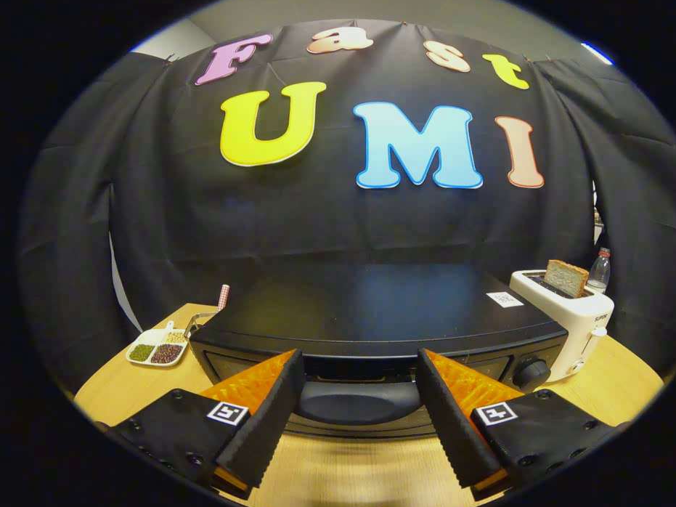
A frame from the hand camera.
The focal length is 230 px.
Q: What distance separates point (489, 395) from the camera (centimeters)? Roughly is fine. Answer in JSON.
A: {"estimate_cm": 7}
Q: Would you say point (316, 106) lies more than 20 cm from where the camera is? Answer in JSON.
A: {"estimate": true}
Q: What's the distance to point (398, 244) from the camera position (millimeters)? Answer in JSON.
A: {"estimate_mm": 568}
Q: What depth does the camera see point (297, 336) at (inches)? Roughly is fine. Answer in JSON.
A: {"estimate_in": 6}
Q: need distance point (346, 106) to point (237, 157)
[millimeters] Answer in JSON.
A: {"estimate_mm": 320}
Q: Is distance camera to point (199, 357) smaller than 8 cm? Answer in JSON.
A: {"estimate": false}
